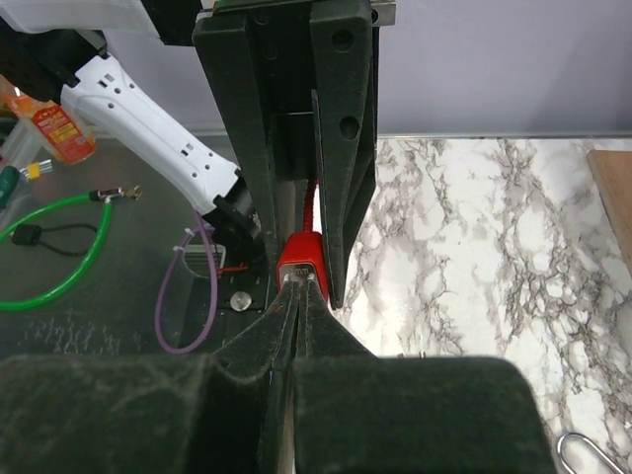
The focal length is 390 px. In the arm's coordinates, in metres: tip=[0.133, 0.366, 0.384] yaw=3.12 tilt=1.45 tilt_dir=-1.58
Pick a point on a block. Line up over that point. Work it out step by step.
Block: at (300, 259)
Going straight down, the gripper lands at: (328, 426)
Offset right in the picture: about -0.001 m
Offset up in the picture: about 0.016 m
Picture right, in the arm's axes = (cos(yaw), sin(yaw)) = (cos(3.12), sin(3.12)) = (-1.000, 0.022)
Picture up, in the arm's axes = (-sin(yaw), cos(yaw)) = (-0.022, -1.000)
Move = offset right * picture right + offset up * picture up = -0.001 * (-1.000, 0.022) + 0.016 * (-0.022, -1.000) = (0.001, -0.016) m
New position = tip + move = (0.133, 0.366) + (0.001, -0.016) = (0.134, 0.350) m
Length of the move = sqrt(0.001^2 + (-0.016)^2) = 0.016 m
Lined up before the move (within 0.02 m)? 0.016 < 0.02, so yes
